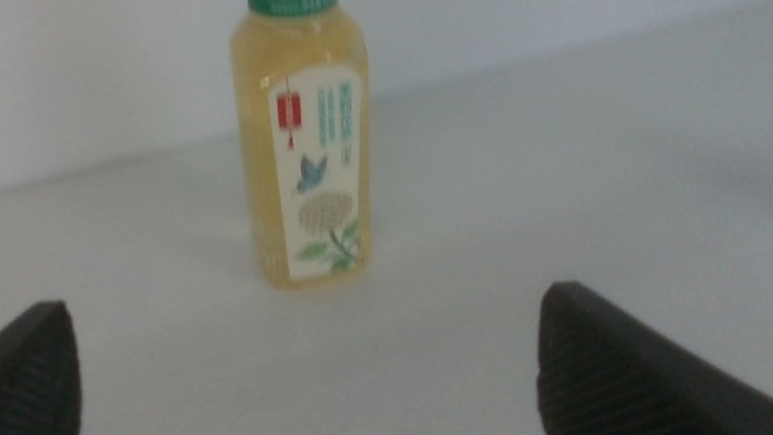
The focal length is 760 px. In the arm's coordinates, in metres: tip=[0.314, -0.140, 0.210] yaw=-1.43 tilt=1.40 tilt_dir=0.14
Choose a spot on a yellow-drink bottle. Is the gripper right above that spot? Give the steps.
Yellow-drink bottle: at (305, 89)
Where the gripper would land: below the image
Gap right in the image ≈ 0.003 m
Gap up in the image ≈ 0.214 m
Image right, in the arm's axes = (cos(yaw), sin(yaw)) = (cos(-1.43), sin(-1.43)) = (0.140, -0.990)
Image up, in the arm's axes = (-sin(yaw), cos(yaw)) = (0.990, 0.140)
Move = gap right × image right + gap up × image up = 0.003 × (0.140, -0.990) + 0.214 × (0.990, 0.140) = (0.212, 0.027) m
New position = tip + move = (0.314, -0.140) + (0.212, 0.027) = (0.526, -0.113) m
Length of the move = √(0.212² + 0.027²) = 0.214 m
Lined up (within 0.02 m)? 0.214 ≥ 0.02, so no
